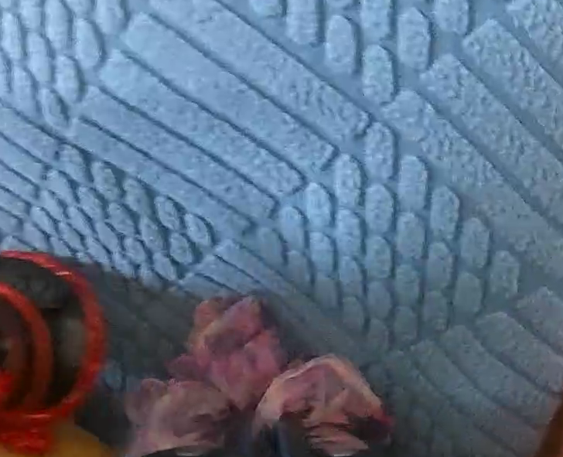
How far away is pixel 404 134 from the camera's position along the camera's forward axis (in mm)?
103

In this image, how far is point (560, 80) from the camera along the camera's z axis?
85 millimetres

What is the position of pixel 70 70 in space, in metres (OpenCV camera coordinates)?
(-0.046, -0.036, 0.119)

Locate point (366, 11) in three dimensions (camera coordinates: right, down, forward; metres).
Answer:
(0.015, -0.038, 0.094)

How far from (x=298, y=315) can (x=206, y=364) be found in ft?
0.08

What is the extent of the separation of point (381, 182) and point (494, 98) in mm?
28

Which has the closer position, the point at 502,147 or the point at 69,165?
the point at 502,147

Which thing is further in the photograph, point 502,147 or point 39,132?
point 39,132

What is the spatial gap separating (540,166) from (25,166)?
0.12 meters

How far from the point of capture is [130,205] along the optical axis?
13.5 cm

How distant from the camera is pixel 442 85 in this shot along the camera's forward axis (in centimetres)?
9.5

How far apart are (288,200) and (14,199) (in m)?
0.08

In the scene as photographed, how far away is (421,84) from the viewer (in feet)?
0.32

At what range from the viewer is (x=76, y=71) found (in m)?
0.12

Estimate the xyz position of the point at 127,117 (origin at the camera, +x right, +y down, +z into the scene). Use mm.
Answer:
(-33, -25, 122)

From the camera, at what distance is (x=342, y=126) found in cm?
10.7

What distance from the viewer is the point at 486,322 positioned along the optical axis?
0.11 meters

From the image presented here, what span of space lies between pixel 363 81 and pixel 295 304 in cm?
5.5

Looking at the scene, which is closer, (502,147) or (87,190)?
(502,147)

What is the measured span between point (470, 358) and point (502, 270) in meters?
0.02

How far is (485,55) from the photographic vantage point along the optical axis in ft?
0.29
